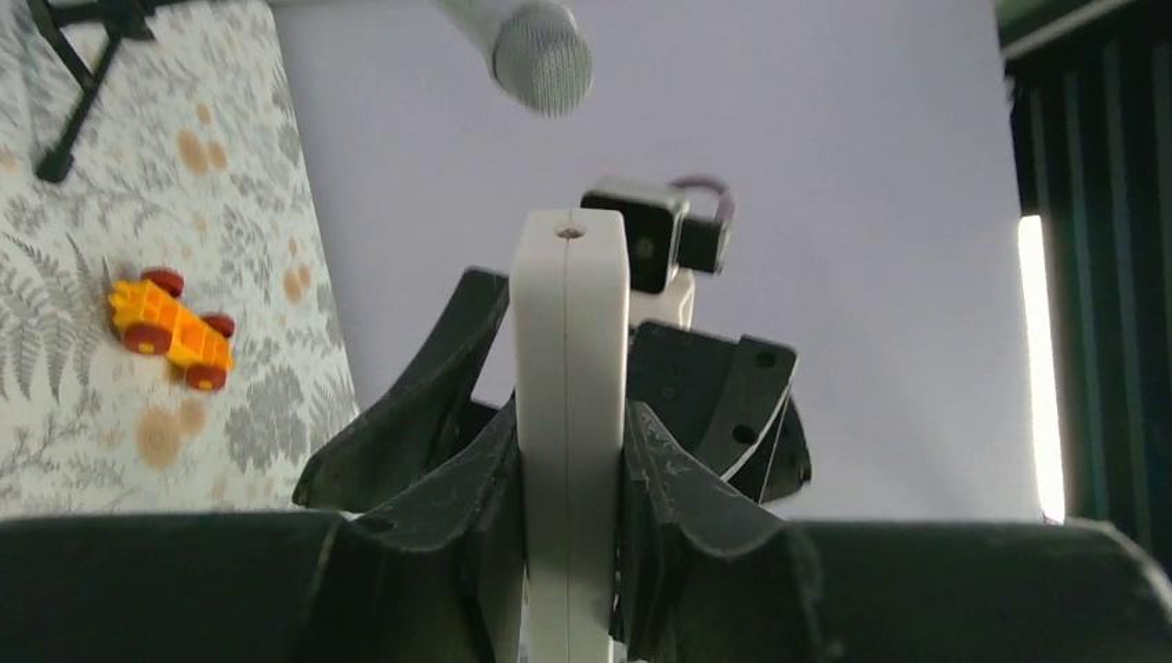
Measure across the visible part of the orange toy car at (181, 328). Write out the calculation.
Physical size ≈ 10.5 cm
Edge pixels: (114, 288), (232, 358)
Size in the image = sqrt((232 - 114)^2 + (358 - 288)^2) = 137 px
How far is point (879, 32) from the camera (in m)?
0.782
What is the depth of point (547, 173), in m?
0.804
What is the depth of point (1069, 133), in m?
2.023
